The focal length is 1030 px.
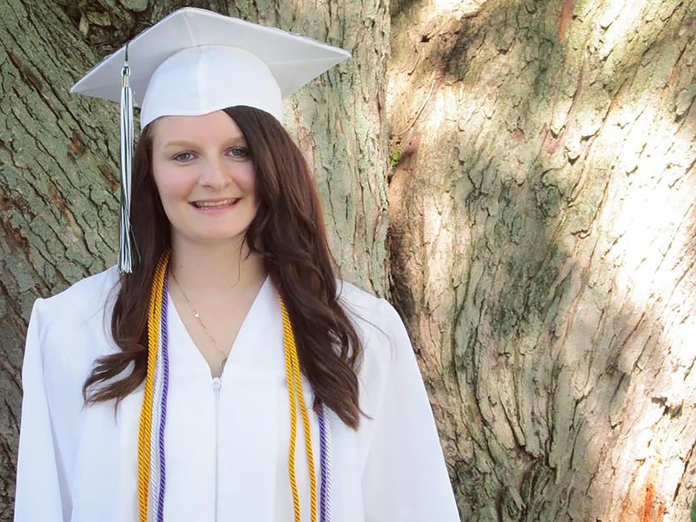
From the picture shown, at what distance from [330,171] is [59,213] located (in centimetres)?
87

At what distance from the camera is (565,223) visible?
3364 millimetres

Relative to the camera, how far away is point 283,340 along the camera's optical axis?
2.29 meters

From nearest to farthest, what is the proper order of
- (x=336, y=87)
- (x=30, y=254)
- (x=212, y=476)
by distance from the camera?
1. (x=212, y=476)
2. (x=30, y=254)
3. (x=336, y=87)

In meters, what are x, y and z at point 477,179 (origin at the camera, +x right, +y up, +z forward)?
(0.44, 0.27, 3.48)

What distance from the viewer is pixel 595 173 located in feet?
11.1

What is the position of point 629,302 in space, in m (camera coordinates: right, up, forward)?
(0.89, -0.13, 3.29)

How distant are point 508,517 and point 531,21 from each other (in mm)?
1675

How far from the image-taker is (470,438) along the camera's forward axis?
3296 mm

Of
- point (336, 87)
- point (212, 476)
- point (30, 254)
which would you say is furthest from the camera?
point (336, 87)

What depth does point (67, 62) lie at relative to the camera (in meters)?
3.11

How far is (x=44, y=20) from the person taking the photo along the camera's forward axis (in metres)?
3.13

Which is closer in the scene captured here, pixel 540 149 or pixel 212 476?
pixel 212 476

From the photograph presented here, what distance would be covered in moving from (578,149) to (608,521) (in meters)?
1.20

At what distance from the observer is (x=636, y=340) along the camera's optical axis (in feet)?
10.8

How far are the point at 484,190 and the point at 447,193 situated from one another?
0.13 meters

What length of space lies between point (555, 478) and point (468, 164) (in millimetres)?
1072

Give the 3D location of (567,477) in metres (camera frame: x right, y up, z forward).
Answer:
(0.69, -0.69, 3.27)

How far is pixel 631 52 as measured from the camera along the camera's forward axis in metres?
3.43

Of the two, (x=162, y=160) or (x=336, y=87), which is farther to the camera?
(x=336, y=87)

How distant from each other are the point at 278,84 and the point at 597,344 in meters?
1.39

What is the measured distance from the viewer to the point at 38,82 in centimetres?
297

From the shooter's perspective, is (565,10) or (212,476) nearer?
(212,476)
